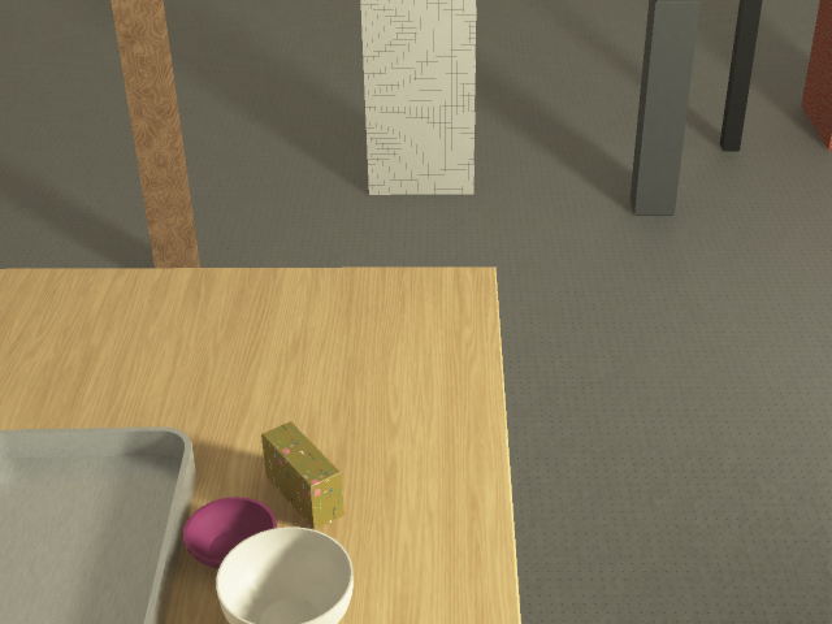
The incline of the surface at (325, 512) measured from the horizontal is 90 deg.
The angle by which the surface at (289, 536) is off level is 86 deg.
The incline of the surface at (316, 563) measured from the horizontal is 61 deg.
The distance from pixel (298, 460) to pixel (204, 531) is 10.6 cm.
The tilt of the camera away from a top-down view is 56 deg.
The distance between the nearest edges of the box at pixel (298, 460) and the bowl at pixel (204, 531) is 3.0 cm.
